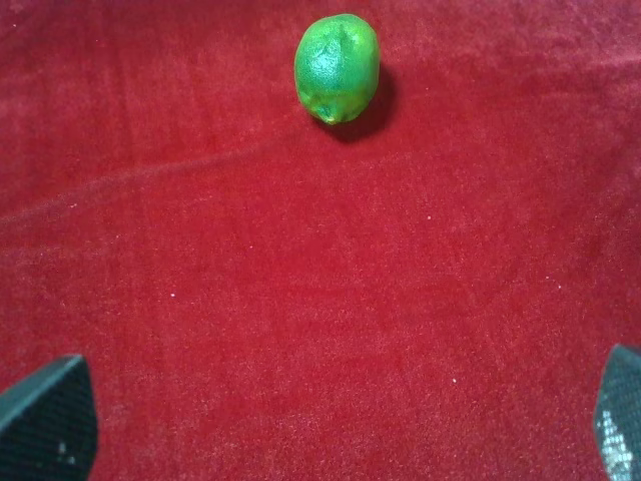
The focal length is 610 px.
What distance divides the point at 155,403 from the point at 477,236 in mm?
218

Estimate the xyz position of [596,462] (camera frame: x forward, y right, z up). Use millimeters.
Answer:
(325, 146, -120)

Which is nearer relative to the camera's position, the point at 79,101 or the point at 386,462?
the point at 386,462

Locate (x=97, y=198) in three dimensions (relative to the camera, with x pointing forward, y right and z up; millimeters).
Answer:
(415, -150, 25)

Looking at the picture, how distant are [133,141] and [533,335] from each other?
11.60 inches

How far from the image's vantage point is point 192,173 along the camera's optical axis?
1.389 feet

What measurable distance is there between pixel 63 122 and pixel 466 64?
296 millimetres

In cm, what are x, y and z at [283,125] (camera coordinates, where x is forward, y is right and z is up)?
(43.3, -2.5, 7.8)

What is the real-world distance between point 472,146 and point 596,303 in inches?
5.06

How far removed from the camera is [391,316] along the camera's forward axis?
36.6cm

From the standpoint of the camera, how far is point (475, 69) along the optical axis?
0.447 metres

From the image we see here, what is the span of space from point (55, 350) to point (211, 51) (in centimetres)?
24.4

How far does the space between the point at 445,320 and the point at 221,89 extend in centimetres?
23.2

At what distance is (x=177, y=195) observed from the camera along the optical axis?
415mm

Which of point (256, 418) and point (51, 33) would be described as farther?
point (51, 33)

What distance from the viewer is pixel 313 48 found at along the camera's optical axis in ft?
1.259

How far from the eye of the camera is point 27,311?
37.7 cm

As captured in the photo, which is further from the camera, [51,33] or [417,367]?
[51,33]

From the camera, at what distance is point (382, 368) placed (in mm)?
352

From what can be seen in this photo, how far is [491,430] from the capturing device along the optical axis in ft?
1.098

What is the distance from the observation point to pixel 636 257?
14.82 inches
